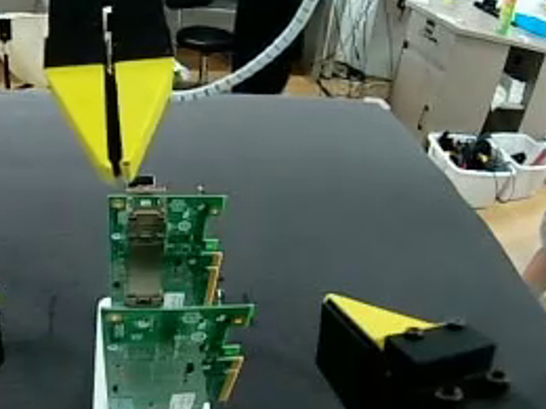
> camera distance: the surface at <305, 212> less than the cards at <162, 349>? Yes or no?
No.
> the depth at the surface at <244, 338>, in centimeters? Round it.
Around 35 cm.
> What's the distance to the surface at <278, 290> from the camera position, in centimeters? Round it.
Around 40 cm.
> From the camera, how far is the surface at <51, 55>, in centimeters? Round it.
Around 13 cm.
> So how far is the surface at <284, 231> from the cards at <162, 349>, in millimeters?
Around 273 mm.
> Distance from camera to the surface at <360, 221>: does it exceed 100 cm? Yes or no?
No.
